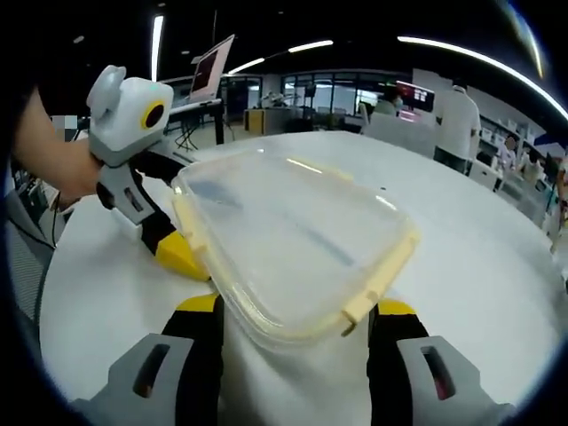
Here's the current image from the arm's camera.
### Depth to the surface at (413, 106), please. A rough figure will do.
7 feet

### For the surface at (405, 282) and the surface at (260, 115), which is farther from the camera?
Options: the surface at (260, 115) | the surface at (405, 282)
the surface at (260, 115)

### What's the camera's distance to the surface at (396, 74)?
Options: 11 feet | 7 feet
11 feet

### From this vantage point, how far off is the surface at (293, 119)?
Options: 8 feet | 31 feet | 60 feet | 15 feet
15 feet

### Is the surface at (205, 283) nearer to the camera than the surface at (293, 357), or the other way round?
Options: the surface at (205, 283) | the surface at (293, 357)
the surface at (293, 357)

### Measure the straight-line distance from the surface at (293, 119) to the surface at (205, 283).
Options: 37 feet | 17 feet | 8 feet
17 feet

